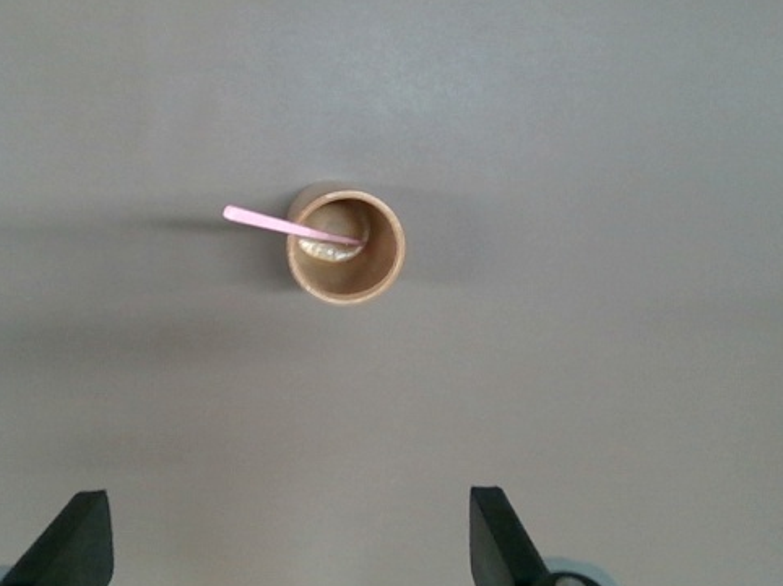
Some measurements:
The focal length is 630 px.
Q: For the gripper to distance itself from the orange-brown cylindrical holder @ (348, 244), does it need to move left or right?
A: left
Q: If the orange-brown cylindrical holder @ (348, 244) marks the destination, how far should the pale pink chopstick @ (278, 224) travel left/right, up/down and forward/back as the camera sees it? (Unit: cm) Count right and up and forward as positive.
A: 4.7, -0.7, 13.0
